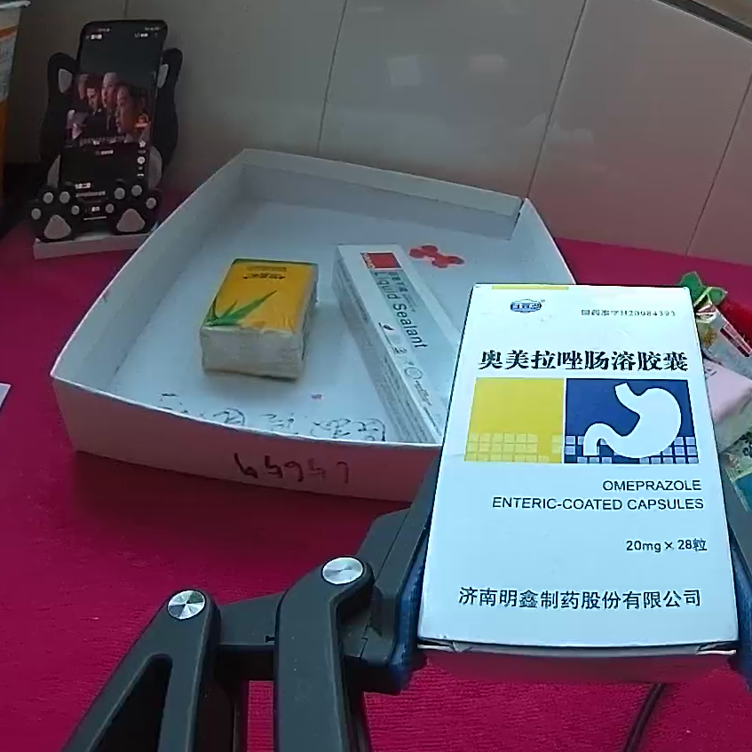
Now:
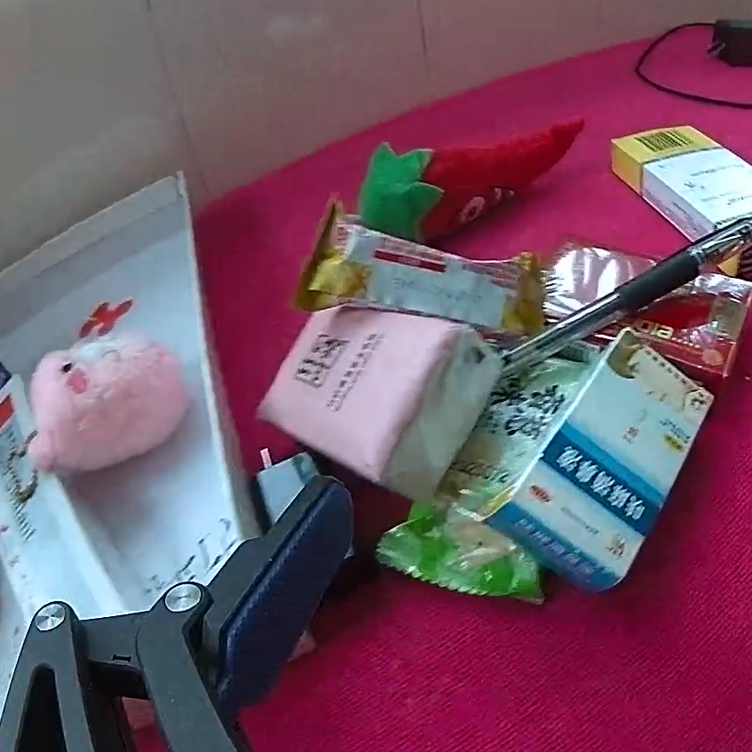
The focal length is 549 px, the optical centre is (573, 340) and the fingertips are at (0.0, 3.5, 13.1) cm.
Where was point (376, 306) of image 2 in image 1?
[709, 356]
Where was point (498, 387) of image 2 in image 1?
[749, 430]
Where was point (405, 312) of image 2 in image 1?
[724, 367]
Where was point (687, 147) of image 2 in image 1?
out of view
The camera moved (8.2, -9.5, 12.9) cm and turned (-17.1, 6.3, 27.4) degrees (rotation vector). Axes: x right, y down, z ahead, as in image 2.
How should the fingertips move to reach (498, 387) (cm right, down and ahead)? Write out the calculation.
In image 1: (749, 430)
Lens distortion: small
Corrected for the turn = (749, 430) rotated by (17.1, -6.3, -27.4) degrees = (671, 195)
Parallax in y = 195 - 387 = -192 px
Pixels from centre = 195 - 340 = -145 px
Depth = (focal length * move down - pixels from centre * move ahead) / parallax = (549 * (-9.5) - (-145) * 12.9) / (-192) = (-5215.5 - (-1870.5)) / (-192) = -3345 / (-192) = 17.4 cm
Right of the camera = (x - centre x) * depth / focal length = (498 - 573) * 17.4 / 549 = -2.4 cm
Down from the camera = (y - centre y) * depth / focal length = (387 - 340) * 17.4 / 549 = 1.5 cm
From the fingertips = (right, down, depth) - fingertips = (-2.4, 1.5, 17.4) - (0.0, 3.5, 13.1) = (-2.4, -2.0, 4.3) cm
Would closing now pinch that exact spot? no
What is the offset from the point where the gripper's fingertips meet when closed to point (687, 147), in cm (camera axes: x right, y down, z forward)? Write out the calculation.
In image 1: out of view, so can't triangulate
Depth by eye ~ 28.7 cm
Right of the camera ~ 6.3 cm
Down from the camera ~ -10.7 cm
From the fingertips = (right, down, depth) - fingertips = (6.3, -10.7, 28.7) - (0.0, 3.5, 13.1) = (6.3, -14.2, 15.6) cm
Would closing now pinch that exact spot? no
